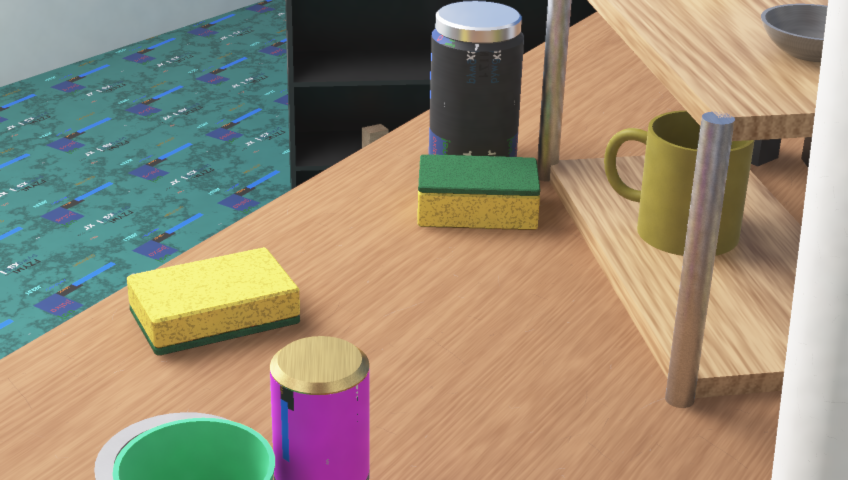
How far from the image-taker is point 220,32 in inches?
137.70

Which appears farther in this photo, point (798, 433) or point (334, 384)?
point (334, 384)

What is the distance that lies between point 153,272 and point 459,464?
11.54 inches

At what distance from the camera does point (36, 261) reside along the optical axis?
240.2cm

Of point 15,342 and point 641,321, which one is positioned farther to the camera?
point 15,342

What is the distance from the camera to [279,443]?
0.716 meters

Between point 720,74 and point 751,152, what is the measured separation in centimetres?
17.7

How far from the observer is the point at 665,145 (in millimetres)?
1035

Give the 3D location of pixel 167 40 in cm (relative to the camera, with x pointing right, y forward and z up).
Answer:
(-66.1, 343.5, 51.4)

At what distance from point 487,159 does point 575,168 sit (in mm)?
91

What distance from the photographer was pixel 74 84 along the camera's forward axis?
315.4cm

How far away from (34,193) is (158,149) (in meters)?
0.303

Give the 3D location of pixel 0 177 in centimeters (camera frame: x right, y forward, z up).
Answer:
(-85.9, 270.3, 12.7)

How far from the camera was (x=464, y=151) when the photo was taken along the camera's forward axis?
1.194 metres

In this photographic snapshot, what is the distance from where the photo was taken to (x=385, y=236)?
111.7cm

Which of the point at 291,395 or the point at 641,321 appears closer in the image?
the point at 291,395

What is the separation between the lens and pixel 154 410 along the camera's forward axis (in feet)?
2.926
